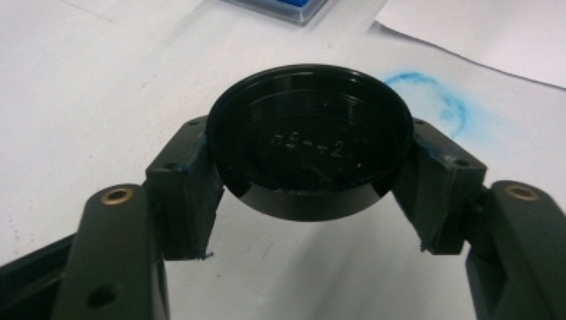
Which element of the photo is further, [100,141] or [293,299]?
[100,141]

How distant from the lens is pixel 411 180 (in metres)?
0.093

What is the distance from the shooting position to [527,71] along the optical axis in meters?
0.161

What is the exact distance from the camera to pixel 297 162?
0.099 m

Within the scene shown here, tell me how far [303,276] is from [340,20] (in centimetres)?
16.2

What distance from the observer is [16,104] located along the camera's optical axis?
21.4 cm

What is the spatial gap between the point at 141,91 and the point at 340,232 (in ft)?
0.500

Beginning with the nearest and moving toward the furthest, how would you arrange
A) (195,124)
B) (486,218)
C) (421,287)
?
(486,218), (195,124), (421,287)

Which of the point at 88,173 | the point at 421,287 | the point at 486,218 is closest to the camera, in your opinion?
the point at 486,218

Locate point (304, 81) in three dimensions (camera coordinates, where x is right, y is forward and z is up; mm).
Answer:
(8, 110, 28)

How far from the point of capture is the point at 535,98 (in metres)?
0.154

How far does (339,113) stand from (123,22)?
21.7 centimetres

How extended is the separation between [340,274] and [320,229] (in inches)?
0.81

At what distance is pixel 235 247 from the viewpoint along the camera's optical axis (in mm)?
140

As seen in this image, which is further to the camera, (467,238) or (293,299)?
(293,299)

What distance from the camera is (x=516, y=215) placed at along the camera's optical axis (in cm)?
6.4

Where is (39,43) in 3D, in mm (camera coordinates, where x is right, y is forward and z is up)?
(-192, 246, 92)

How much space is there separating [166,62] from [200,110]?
0.054 meters

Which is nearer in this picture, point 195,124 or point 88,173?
point 195,124

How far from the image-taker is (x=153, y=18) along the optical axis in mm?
239

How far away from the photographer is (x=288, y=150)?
0.101 meters

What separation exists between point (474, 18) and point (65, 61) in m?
0.280

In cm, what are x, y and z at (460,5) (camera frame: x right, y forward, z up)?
(11.2, 19.3, 9.8)
